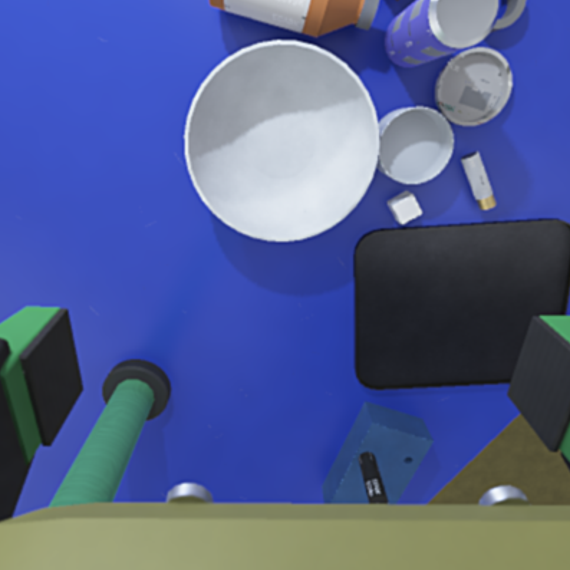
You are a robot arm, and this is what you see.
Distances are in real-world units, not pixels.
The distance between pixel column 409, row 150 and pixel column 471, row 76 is 3.8 in.
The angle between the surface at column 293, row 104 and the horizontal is 10°.
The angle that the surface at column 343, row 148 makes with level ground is 40°.
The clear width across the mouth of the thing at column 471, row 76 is 2.7 in.
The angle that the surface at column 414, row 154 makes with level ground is 0°.
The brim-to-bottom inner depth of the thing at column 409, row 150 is 1.2 in.
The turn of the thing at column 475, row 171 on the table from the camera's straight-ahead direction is 23°.
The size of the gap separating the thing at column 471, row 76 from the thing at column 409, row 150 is 0.4 in.
